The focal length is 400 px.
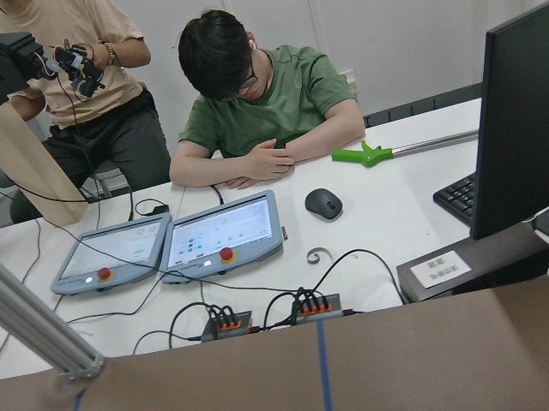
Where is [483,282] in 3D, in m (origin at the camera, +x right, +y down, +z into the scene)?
(0.327, 0.123, 0.624)

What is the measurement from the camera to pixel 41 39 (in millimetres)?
1371

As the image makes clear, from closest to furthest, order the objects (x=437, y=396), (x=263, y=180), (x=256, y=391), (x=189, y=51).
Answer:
(x=437, y=396), (x=256, y=391), (x=189, y=51), (x=263, y=180)

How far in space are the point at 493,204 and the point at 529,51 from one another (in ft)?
0.699

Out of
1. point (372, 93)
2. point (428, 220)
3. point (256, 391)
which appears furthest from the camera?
point (372, 93)

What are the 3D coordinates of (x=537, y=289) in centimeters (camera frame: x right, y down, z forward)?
(35.3, 11.6, 53.3)

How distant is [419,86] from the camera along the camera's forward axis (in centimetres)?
235.2

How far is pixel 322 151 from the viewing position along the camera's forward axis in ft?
3.619

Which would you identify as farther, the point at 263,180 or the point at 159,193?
the point at 159,193

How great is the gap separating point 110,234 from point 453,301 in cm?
89.3

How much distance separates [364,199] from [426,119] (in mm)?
349

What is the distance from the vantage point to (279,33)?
2151 mm

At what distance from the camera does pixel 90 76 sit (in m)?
1.109

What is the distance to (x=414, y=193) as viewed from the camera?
2.945ft

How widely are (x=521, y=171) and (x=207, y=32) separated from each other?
787mm

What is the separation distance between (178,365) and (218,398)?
9.6 cm

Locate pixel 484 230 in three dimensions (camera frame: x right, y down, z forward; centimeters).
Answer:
(30.4, 3.9, 57.7)

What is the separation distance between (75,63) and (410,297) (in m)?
1.026

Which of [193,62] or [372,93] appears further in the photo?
[372,93]

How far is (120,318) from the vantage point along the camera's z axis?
2.914 ft

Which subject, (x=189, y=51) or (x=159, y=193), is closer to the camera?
(x=189, y=51)

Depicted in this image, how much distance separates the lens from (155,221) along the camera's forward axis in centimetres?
108.0

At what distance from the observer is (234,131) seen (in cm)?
123.2
